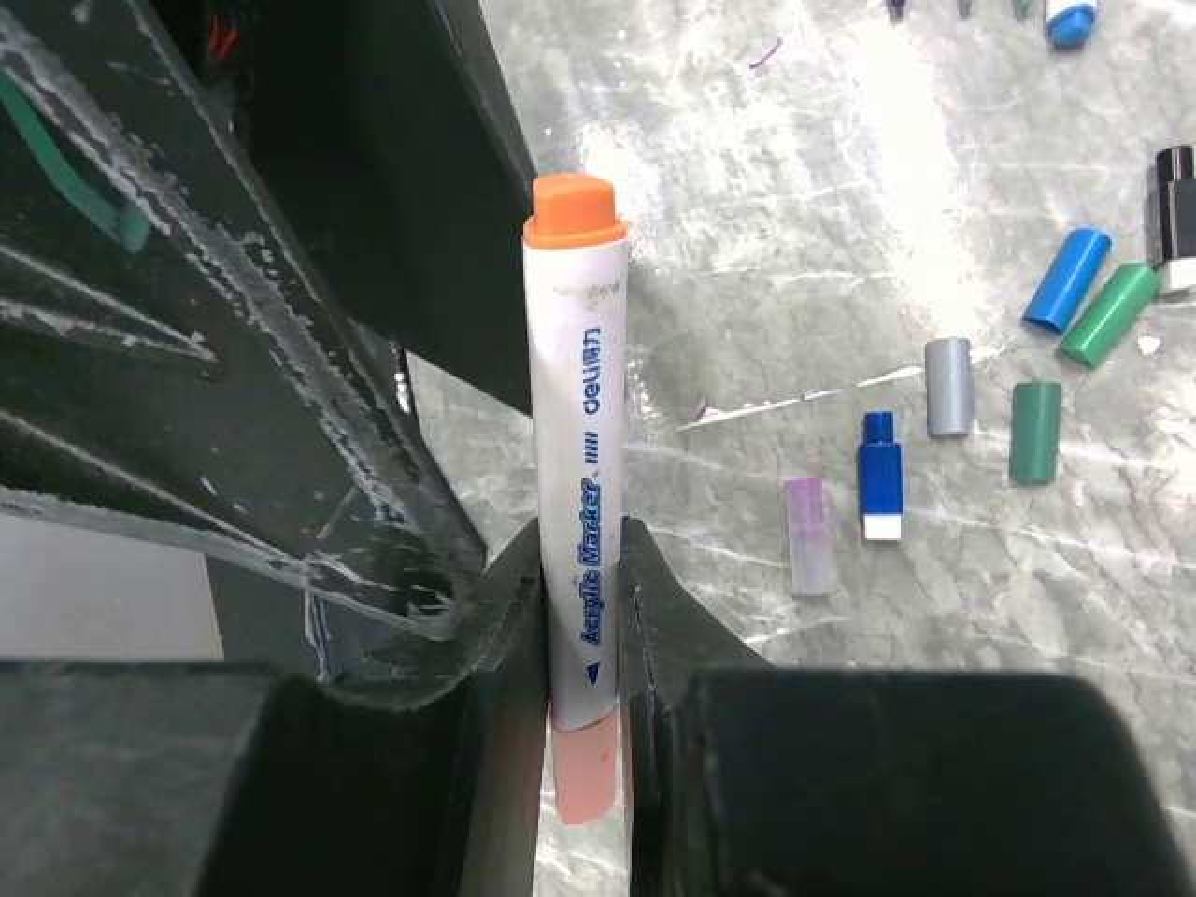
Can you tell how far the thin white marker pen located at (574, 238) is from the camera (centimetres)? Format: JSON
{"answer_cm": 8.5}

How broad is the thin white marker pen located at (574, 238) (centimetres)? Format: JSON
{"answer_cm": 1.2}

